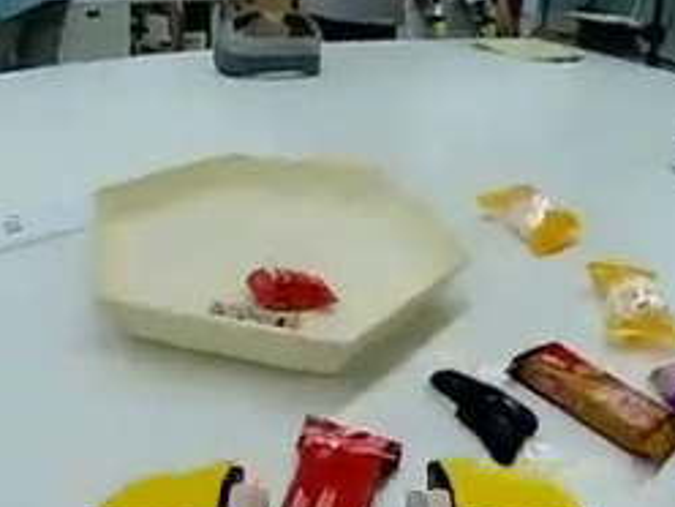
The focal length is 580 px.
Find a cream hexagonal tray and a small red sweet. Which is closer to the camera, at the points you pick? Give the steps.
Cream hexagonal tray: at (183, 230), depth ≈ 35.0 cm
Small red sweet: at (281, 290), depth ≈ 27.6 cm
Compare the depths: 27.6 < 35.0
Answer: small red sweet
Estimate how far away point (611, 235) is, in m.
0.403
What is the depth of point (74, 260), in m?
0.315
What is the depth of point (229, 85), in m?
0.769
